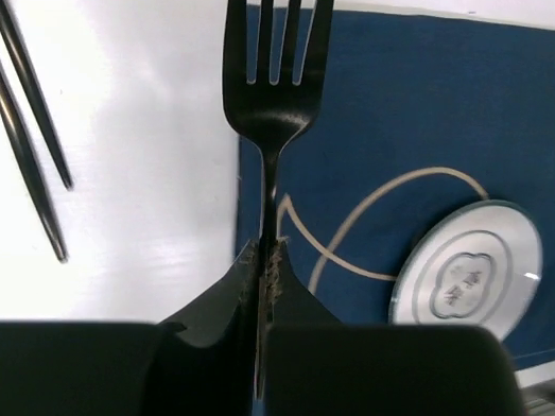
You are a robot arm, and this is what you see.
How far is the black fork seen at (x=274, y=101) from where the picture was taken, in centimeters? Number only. 12.3
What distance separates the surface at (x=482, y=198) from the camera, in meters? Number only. 0.378
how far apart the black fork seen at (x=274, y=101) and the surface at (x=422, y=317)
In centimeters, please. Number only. 33.7
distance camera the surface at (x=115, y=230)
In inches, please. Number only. 10.9
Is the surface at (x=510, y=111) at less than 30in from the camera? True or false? true
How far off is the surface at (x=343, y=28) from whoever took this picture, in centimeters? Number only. 28.0
